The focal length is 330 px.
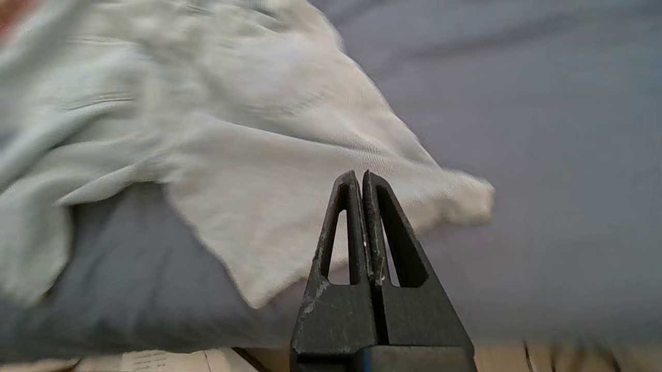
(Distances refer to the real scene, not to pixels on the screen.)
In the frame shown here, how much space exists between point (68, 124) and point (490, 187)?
0.507 meters

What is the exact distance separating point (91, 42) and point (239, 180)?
1.009ft

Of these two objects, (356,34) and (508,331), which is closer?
(508,331)

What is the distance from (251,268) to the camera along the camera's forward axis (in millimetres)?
365

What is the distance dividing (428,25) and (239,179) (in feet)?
1.330

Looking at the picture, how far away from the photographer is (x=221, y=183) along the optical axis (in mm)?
399

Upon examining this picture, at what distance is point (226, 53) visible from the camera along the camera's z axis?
18.20 inches

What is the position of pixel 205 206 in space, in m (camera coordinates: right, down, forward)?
(-0.148, 0.024, 0.390)

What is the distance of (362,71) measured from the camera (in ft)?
1.568

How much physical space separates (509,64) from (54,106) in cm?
62.9

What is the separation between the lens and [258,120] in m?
0.434

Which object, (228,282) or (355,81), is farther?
(355,81)

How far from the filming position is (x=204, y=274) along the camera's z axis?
1.250ft

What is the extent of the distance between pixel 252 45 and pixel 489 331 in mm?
479

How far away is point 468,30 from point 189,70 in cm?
44.1

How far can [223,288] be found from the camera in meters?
0.377

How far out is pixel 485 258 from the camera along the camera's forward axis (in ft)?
1.235

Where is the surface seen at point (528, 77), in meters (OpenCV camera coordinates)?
(0.294, -0.162, 0.495)

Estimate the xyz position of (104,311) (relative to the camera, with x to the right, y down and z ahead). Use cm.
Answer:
(-26.3, 14.6, 38.3)

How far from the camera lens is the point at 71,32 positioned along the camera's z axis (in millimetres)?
476

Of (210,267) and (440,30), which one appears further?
(440,30)
